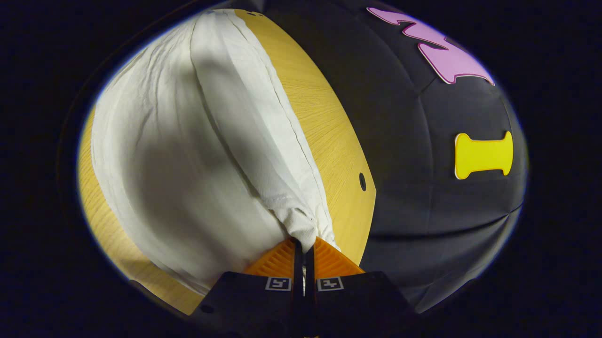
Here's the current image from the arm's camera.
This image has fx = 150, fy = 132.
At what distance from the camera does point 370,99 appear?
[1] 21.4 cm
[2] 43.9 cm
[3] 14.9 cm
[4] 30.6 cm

2

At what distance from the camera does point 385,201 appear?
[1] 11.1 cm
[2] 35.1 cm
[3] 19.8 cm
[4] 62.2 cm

4

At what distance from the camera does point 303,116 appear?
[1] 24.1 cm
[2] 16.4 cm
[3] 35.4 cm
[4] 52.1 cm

1

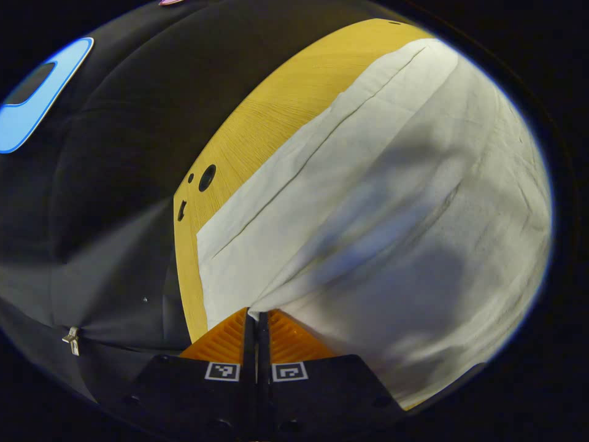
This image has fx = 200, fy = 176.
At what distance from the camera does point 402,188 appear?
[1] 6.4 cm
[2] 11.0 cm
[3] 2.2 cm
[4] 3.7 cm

2

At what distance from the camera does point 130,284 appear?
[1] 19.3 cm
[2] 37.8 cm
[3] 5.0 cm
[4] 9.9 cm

2

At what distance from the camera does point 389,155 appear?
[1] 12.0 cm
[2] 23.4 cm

1

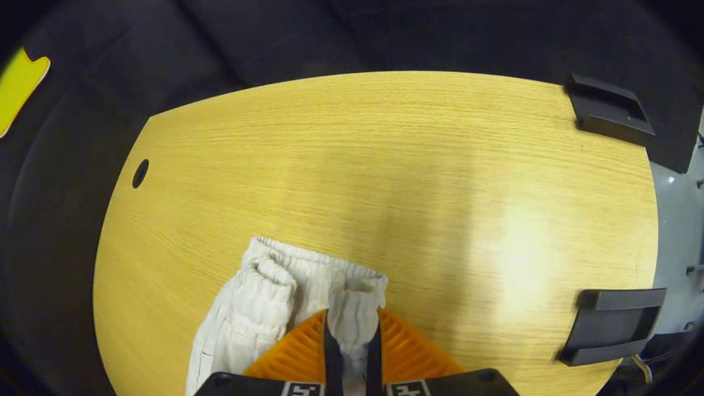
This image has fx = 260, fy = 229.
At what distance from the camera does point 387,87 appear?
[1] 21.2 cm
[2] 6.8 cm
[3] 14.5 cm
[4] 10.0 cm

1

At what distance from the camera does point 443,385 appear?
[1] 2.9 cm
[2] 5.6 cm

2

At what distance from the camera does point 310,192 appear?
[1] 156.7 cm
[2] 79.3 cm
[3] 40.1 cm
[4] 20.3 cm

4

